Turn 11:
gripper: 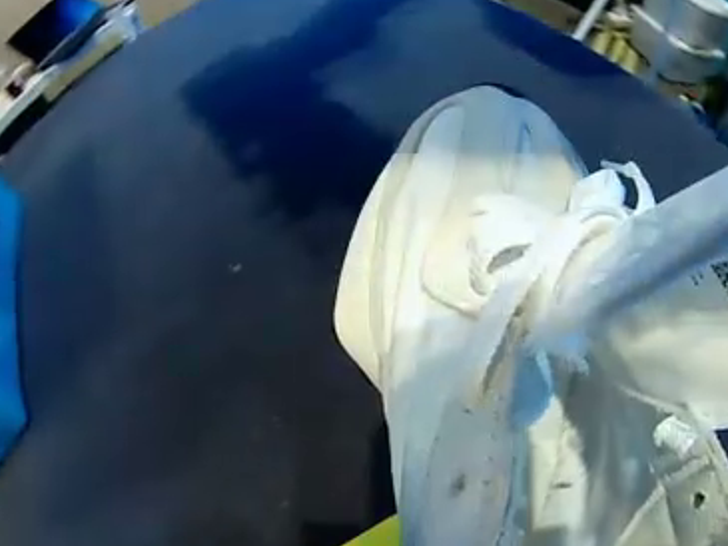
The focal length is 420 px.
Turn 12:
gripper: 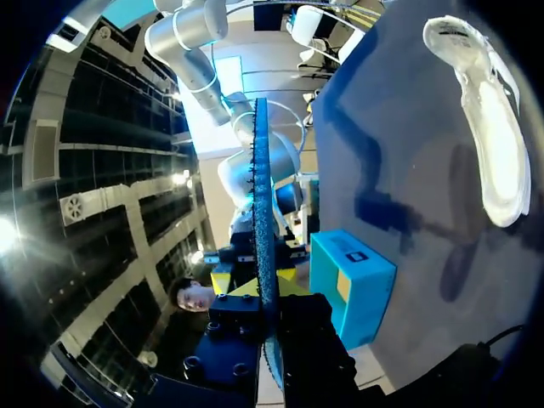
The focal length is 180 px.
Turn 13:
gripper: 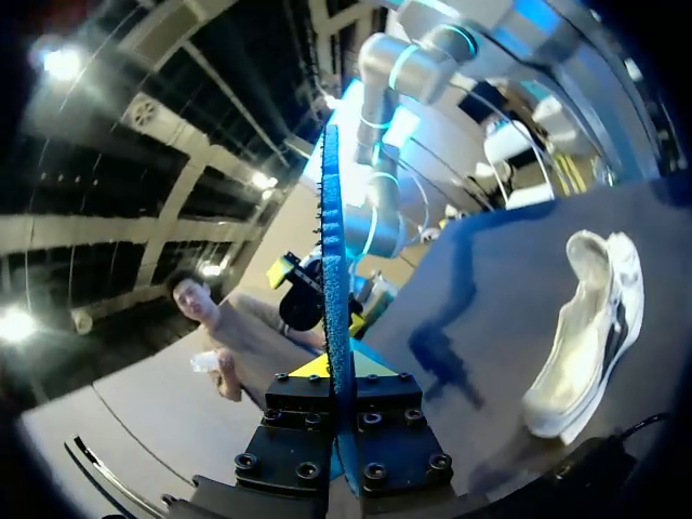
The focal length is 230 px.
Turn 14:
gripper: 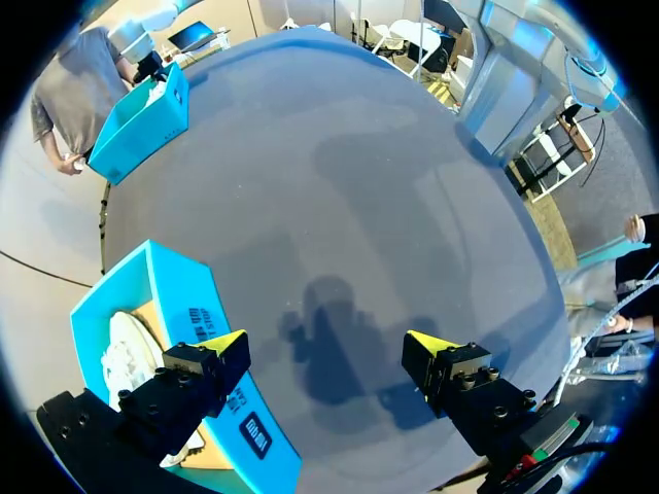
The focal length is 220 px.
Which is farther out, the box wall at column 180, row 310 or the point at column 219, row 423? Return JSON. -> {"estimate": "box wall at column 180, row 310"}
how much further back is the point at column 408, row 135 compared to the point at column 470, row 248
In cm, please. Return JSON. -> {"estimate_cm": 6.9}
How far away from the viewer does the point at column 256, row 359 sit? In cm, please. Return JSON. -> {"estimate_cm": 28.1}
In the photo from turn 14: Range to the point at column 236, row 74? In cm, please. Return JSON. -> {"estimate_cm": 49.8}
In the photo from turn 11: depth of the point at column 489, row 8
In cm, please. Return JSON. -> {"estimate_cm": 42.4}
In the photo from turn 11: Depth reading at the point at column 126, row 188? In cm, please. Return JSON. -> {"estimate_cm": 37.8}
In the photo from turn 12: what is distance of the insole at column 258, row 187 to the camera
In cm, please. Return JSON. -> {"estimate_cm": 8.5}
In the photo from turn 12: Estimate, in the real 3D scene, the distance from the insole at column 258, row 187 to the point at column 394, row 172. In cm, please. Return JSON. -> {"estimate_cm": 41.5}
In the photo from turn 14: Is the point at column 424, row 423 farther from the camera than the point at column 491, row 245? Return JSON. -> {"estimate": false}
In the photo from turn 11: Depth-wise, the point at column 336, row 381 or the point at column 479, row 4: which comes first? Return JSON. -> {"estimate": "point at column 336, row 381"}
